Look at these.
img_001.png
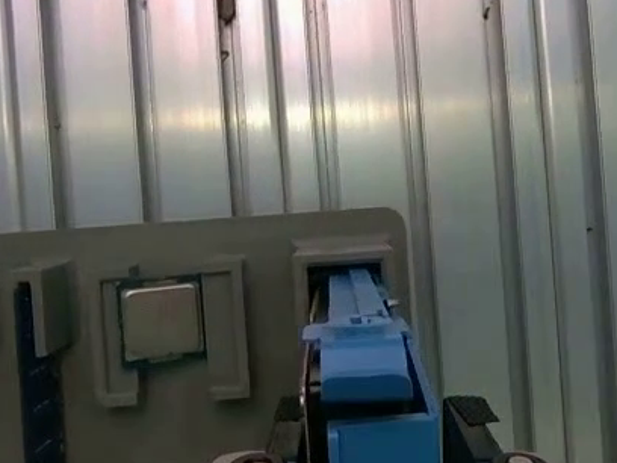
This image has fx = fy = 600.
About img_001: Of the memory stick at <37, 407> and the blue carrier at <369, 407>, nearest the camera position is the blue carrier.
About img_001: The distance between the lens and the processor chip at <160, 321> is 10.2 in.
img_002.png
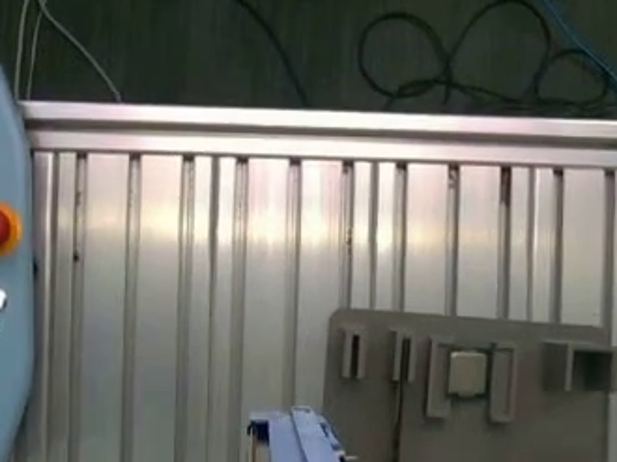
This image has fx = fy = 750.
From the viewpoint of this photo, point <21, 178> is 20.1 in away.
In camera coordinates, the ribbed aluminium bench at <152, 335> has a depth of 21.4 in.
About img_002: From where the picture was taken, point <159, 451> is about 21.0 in away.
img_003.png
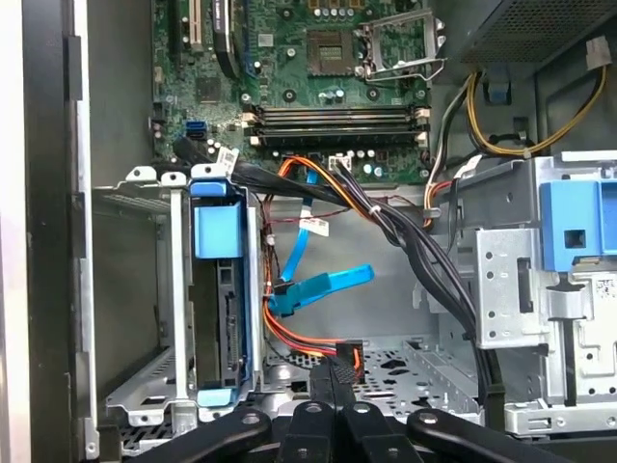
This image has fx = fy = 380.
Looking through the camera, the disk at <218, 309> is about 7.8 in away.
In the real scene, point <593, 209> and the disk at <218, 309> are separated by 7.7 in, point to point.
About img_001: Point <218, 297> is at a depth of 10.2 in.
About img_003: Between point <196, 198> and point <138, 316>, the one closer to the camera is point <196, 198>.
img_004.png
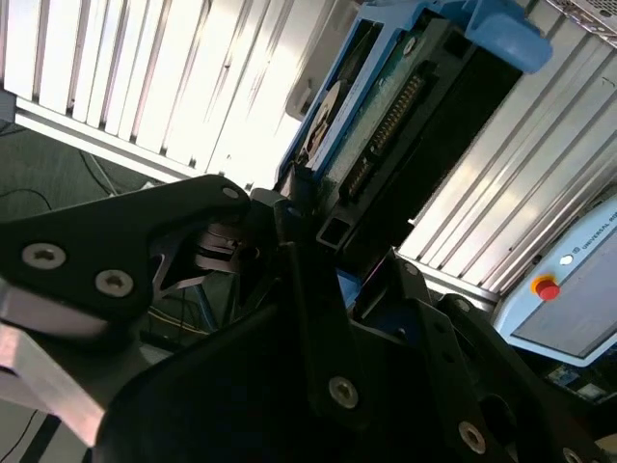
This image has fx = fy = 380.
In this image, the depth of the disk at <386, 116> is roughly 4.1 in.
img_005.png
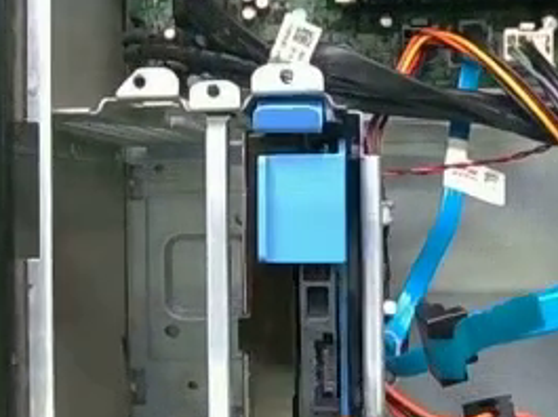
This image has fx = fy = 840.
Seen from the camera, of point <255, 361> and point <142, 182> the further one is point <142, 182>.
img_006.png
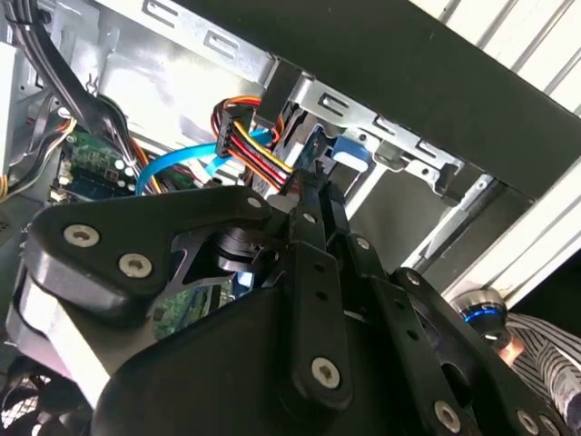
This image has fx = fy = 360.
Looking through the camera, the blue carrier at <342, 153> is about 6.2 in away.
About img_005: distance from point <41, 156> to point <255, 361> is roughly 2.8 in
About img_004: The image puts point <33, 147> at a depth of 54.1 in.
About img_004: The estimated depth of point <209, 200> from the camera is 4.0 in.
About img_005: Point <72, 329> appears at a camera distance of 11.0 in.
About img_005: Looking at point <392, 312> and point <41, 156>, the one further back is point <392, 312>.
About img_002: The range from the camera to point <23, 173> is 20.2 in.
